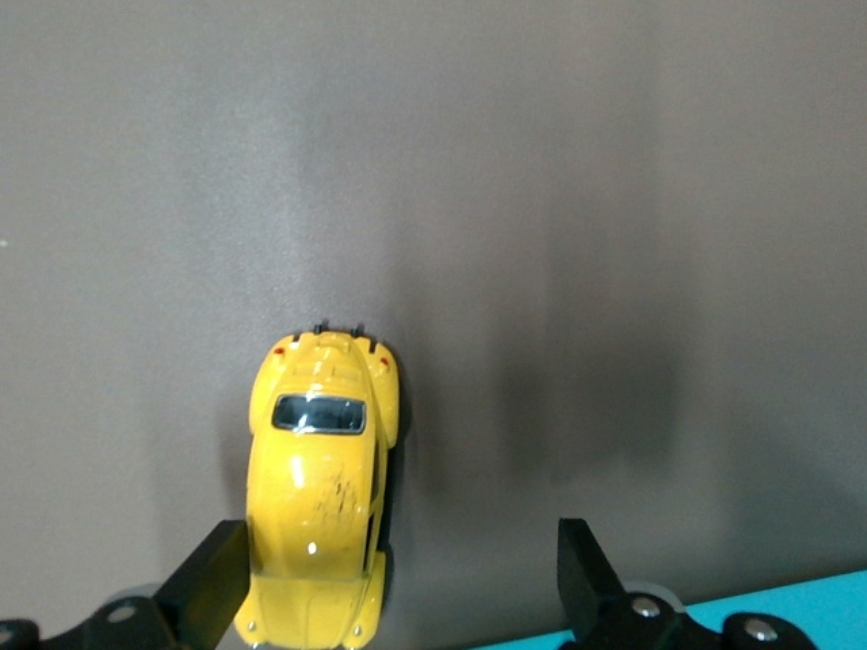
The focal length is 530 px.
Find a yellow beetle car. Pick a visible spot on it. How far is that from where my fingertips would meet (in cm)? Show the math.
Where the fingertips would meet: at (404, 529), depth ≈ 16.4 cm
Yellow beetle car: at (323, 400), depth ≈ 15.1 cm
Ahead = object depth - fingertip depth = 15.1 - 16.4 = -1.3 cm
Right of the fingertips ≈ -2.3 cm
Down from the fingertips ≈ -4.2 cm
Total distance = √(ahead² + right² + down²) = √((-1.3)² + (-2.3)² + (-4.2)²) = 5.0 cm
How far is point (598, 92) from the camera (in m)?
0.171
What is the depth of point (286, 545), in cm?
14.7
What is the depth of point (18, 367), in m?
0.168
